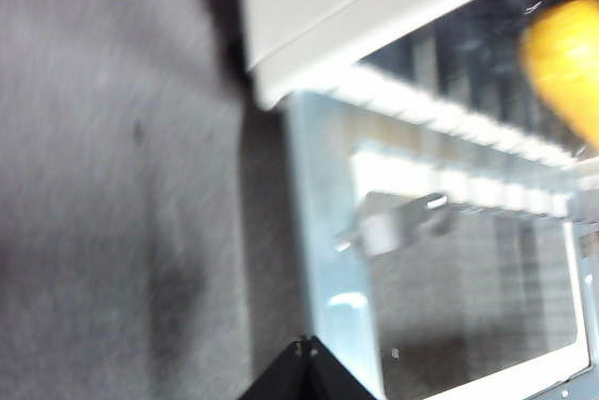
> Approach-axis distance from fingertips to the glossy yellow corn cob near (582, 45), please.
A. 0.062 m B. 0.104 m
B
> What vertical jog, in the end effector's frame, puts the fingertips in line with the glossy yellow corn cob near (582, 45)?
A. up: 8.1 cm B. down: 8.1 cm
A
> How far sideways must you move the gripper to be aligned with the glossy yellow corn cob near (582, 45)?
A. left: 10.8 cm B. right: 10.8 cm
B
